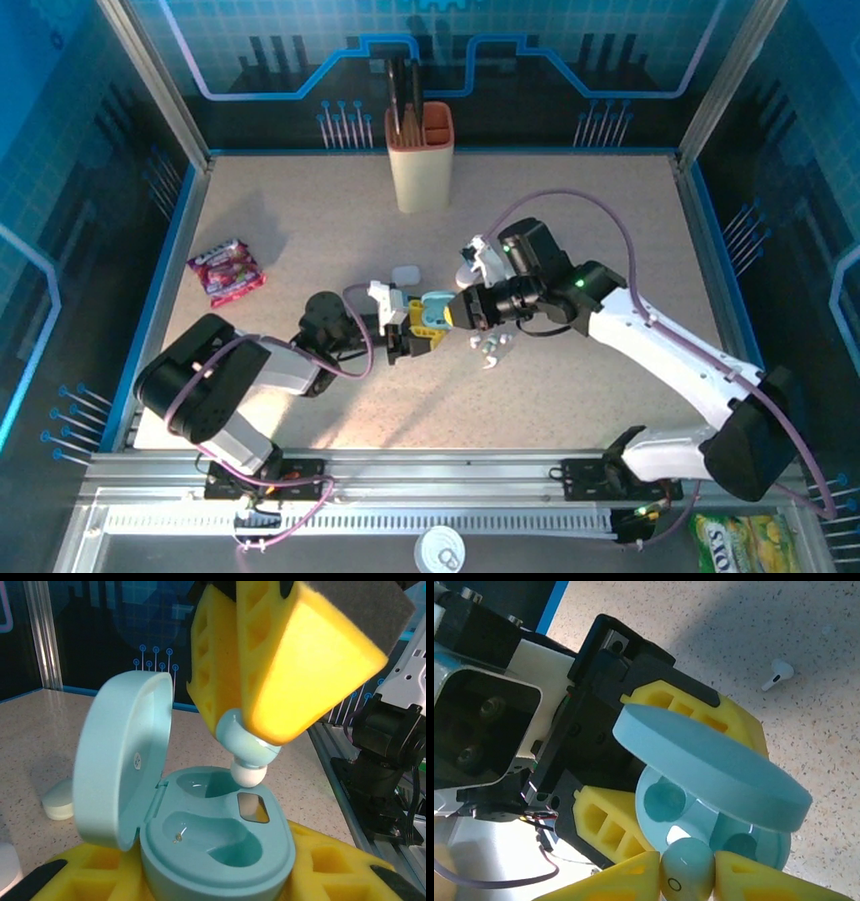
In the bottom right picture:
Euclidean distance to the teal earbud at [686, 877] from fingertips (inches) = 0.4
